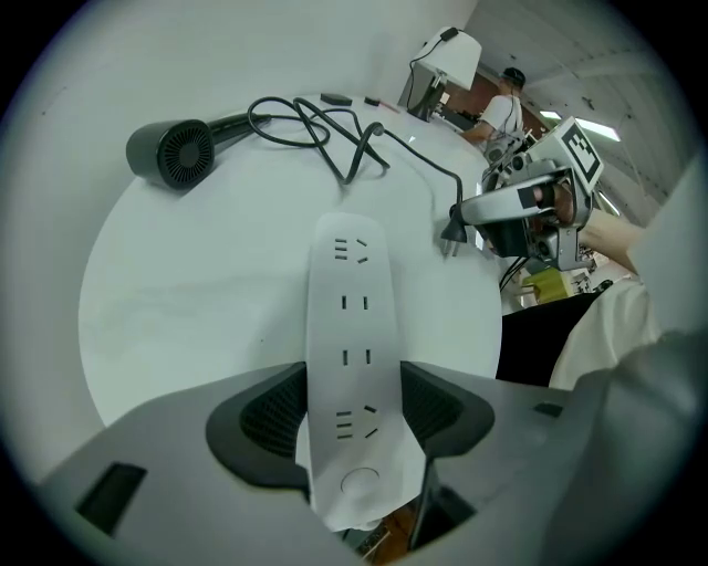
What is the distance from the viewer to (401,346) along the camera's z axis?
0.414 ft

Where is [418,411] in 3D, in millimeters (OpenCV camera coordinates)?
(31, 63, 66)

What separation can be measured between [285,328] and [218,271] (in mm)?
72

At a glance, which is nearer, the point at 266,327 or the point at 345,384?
the point at 345,384

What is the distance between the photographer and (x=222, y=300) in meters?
0.10

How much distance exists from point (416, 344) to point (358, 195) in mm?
165

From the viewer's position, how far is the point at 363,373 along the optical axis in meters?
0.08

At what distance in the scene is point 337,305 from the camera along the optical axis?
0.306 feet

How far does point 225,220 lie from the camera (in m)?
0.13

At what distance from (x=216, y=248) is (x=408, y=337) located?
178 millimetres

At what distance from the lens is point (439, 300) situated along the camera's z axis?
6.00 inches

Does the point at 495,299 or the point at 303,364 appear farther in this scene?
the point at 495,299

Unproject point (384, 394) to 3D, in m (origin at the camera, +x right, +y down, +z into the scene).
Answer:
(0.016, 0.061, 0.081)

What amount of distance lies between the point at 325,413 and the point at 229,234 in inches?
6.01

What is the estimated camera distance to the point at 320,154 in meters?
0.19

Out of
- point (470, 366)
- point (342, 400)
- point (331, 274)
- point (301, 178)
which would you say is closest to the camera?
point (342, 400)

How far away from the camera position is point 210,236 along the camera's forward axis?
0.12 m
